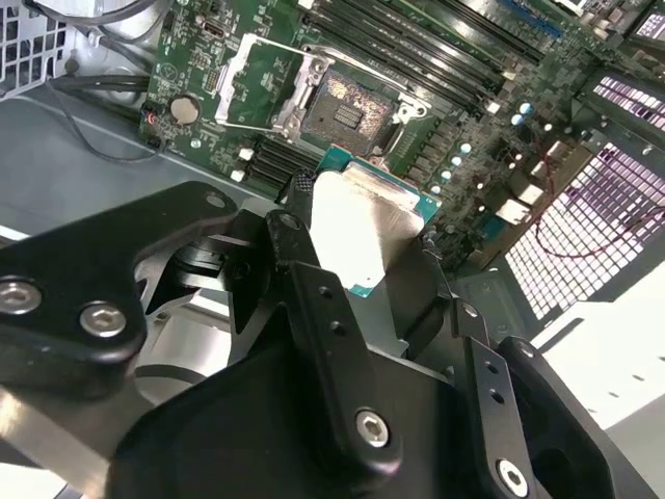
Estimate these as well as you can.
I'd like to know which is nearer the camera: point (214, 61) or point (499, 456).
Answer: Point (499, 456)
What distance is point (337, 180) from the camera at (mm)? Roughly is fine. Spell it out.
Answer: One hundred forty-two millimetres
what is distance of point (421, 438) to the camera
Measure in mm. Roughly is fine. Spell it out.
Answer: Seventy-two millimetres
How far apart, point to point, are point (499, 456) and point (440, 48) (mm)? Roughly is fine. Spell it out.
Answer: Two hundred seventy-nine millimetres
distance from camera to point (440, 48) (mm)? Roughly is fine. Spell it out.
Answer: Two hundred eighty-two millimetres
